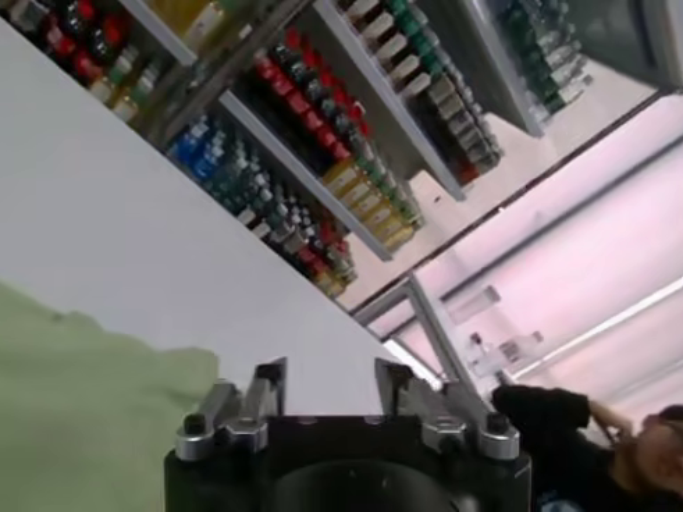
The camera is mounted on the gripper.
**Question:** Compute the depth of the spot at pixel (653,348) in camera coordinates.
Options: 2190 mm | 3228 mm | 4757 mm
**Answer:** 3228 mm

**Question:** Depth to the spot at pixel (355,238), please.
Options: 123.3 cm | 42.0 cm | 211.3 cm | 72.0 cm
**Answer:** 211.3 cm

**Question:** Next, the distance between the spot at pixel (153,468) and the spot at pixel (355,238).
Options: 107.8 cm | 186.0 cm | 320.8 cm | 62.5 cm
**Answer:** 186.0 cm

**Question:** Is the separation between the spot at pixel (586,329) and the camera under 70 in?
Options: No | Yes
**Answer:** No

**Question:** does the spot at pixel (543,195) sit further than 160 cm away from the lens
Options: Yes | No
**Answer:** Yes

